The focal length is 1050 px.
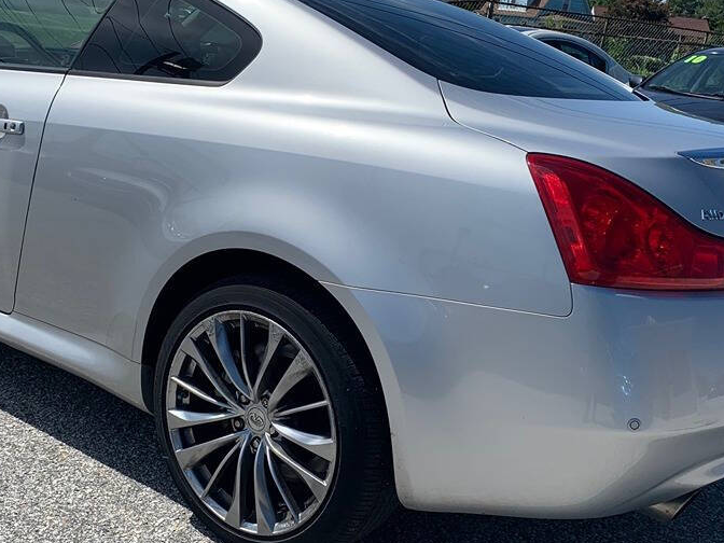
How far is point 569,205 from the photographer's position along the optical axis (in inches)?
92.2

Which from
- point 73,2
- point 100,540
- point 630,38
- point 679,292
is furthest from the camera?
point 630,38

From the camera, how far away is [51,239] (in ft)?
10.3

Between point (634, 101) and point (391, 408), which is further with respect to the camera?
point (634, 101)

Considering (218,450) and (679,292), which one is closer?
(679,292)

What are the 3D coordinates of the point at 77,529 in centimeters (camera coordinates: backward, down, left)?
(-283, 71, 79)

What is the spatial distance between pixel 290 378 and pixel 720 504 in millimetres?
1768

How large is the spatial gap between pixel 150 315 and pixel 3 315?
0.71 metres

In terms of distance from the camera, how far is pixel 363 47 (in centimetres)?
280

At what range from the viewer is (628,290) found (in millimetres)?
2317

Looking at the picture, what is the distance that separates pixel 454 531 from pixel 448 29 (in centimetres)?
155

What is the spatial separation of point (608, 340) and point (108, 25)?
1855 millimetres

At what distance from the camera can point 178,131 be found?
2.86m

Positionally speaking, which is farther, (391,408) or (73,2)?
(73,2)

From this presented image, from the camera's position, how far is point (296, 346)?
2.64 metres

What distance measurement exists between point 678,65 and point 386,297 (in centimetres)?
967

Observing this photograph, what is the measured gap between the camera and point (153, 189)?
288 cm

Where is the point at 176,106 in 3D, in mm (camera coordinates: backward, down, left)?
(-2922, -461, 519)

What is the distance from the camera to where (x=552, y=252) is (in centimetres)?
231

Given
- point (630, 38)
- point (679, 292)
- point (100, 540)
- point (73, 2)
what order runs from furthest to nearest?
point (630, 38) → point (73, 2) → point (100, 540) → point (679, 292)

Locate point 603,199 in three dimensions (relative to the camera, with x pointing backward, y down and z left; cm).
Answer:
(-236, -15, -52)

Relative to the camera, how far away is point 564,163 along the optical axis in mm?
2387

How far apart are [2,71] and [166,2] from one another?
0.66 meters
